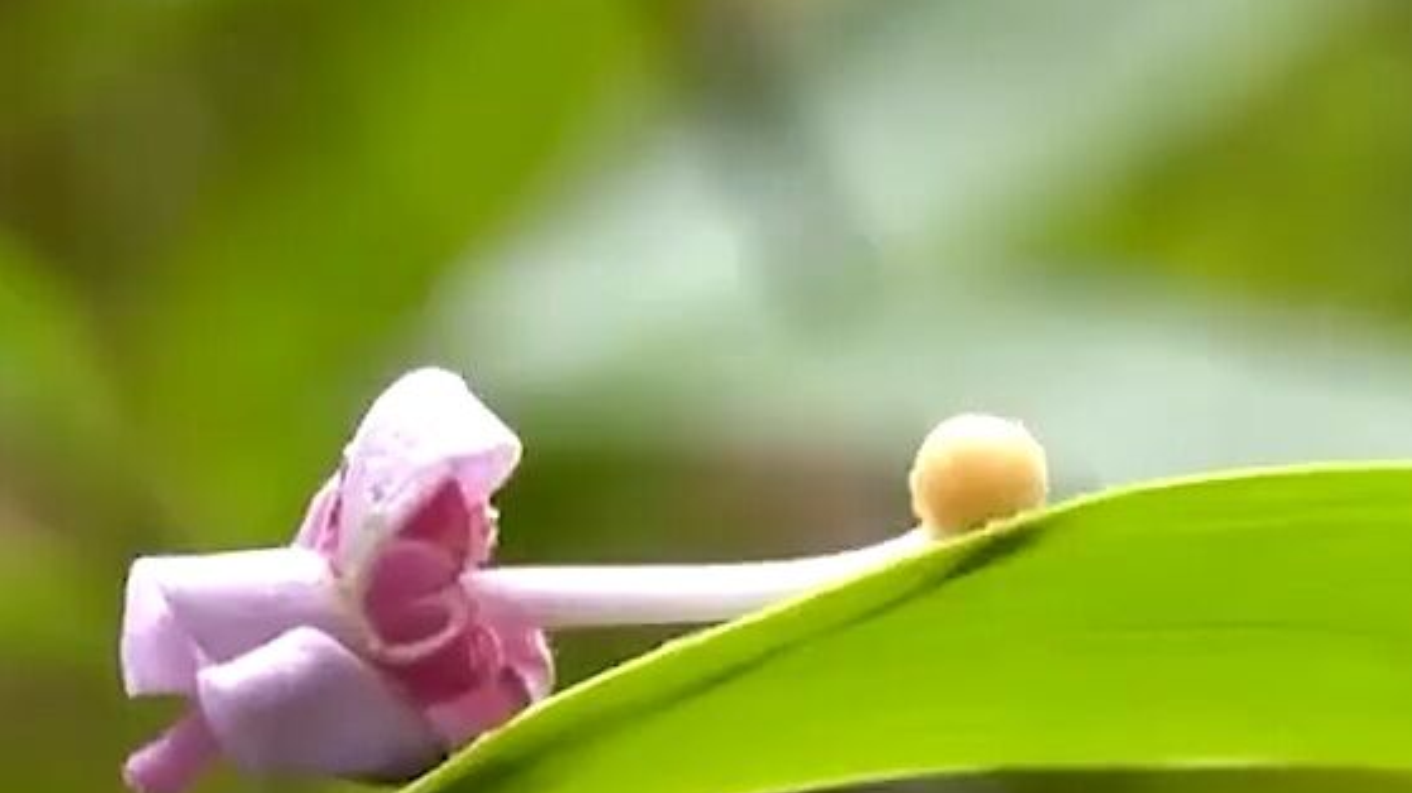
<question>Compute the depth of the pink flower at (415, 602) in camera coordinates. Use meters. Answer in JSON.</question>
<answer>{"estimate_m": 0.141}</answer>
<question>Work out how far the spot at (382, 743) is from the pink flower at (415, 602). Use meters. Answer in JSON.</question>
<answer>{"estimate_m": 0.004}</answer>
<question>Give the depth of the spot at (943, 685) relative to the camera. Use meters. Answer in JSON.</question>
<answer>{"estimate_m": 0.134}</answer>
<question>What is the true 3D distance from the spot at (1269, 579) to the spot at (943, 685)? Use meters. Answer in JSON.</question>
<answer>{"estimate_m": 0.008}</answer>
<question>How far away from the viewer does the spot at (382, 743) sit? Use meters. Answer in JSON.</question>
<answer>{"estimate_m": 0.140}</answer>
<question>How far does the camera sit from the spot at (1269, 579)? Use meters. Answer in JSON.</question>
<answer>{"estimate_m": 0.133}</answer>
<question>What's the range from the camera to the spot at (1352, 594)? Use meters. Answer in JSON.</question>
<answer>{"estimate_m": 0.134}</answer>
